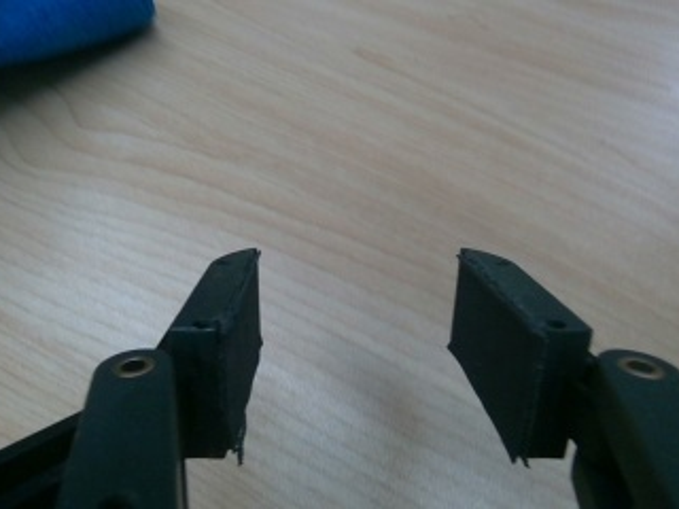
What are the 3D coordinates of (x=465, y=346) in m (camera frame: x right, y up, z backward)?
(0.026, -0.019, -0.096)

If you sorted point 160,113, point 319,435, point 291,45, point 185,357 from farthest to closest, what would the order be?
point 291,45, point 160,113, point 319,435, point 185,357

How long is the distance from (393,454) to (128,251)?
10.5 cm

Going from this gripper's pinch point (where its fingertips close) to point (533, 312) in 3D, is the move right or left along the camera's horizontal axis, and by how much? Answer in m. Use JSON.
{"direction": "right", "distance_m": 0.027}

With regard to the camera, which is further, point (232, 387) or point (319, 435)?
point (319, 435)

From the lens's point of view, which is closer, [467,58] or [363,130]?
[363,130]

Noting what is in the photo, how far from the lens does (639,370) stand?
68 mm

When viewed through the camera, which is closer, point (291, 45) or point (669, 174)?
point (669, 174)

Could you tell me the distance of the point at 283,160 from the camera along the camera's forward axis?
180 mm

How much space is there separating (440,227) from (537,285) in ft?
0.28

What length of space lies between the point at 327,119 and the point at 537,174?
8.9cm

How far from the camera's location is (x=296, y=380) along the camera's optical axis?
134 millimetres

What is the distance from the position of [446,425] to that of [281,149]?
116 mm

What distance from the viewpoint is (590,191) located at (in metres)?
0.19

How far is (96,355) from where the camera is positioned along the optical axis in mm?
132

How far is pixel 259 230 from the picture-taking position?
0.528 ft

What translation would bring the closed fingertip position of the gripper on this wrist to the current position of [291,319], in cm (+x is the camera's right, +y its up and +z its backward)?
(-1.9, -1.4, -3.2)

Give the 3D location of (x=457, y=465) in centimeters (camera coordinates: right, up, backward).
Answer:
(3.2, -5.8, -12.7)

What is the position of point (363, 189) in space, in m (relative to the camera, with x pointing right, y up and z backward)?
(0.009, 0.025, -0.175)

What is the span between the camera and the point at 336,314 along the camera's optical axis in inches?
5.78

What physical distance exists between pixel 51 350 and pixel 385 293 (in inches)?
4.04

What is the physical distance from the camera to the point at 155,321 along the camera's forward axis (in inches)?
5.49

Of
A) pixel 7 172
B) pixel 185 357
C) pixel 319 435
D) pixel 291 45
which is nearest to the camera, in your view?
pixel 185 357

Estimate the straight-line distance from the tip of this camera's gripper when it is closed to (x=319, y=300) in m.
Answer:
0.04

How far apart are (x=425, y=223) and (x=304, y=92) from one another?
83mm

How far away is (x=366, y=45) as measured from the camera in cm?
22.5

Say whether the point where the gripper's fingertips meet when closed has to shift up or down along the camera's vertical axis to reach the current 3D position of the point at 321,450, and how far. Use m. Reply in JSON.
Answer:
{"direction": "down", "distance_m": 0.047}
